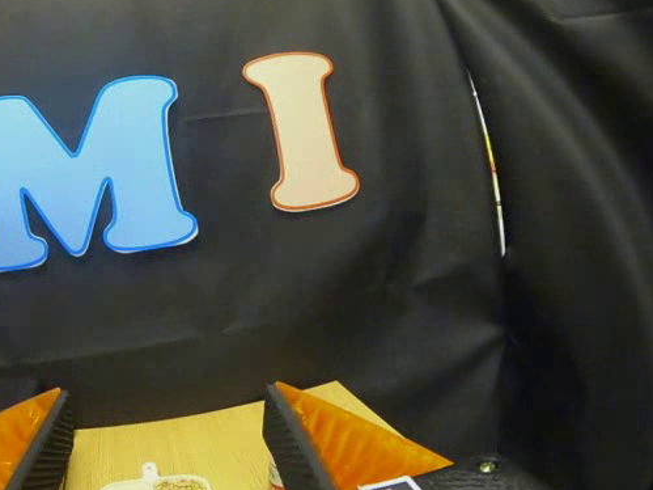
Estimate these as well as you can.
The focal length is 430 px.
Input: distance the spot at pixel (x=72, y=38) and the spot at pixel (x=254, y=139)
In centimeters, please. Answer in JSON.
Output: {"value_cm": 34}
Input: distance the spot at pixel (x=208, y=292) and the spot at pixel (x=172, y=410)
In centimeters, please. Answer in JSON.
Output: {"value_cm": 25}
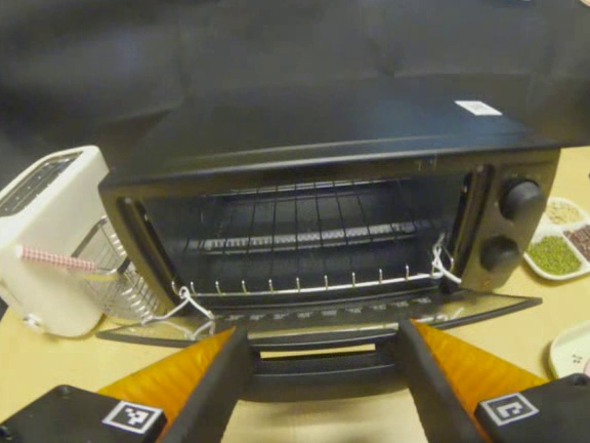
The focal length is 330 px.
Input: distance the spot at pixel (x=72, y=76) and the black electric oven at (x=333, y=150)
In centimeters, please. Answer in JSON.
Output: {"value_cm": 52}
Input: distance the spot at pixel (x=303, y=152) and the white toaster at (x=36, y=242)
In centimeters, please. Answer in JSON.
Output: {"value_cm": 27}
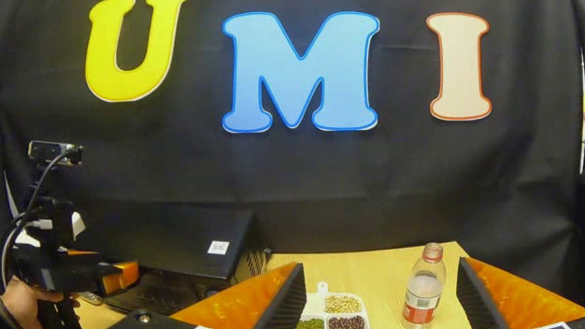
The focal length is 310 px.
Input: distance the spot at pixel (x=399, y=270) and the bottle at (x=421, y=289)
In centimeters, please. Answer in JSON.
Output: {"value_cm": 25}
Input: distance the spot at pixel (x=381, y=87) and the spot at pixel (x=405, y=183)
In centimeters, please. Answer in JSON.
Output: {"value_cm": 26}
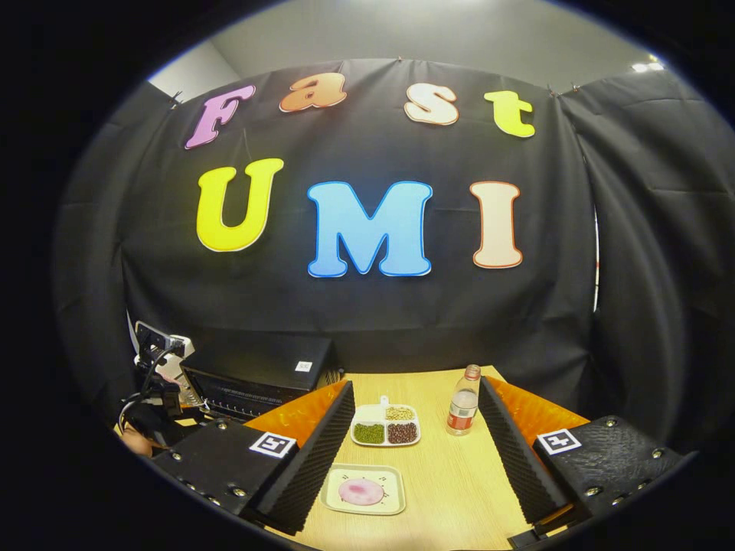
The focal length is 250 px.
Input: distance the oven at (x=258, y=379) and the spot at pixel (x=413, y=123)
In centimeters, please. Answer in JSON.
Output: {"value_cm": 83}
Input: distance the spot at pixel (x=398, y=370) and the spot at pixel (x=270, y=294)
In centimeters, please. Answer in JSON.
Output: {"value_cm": 47}
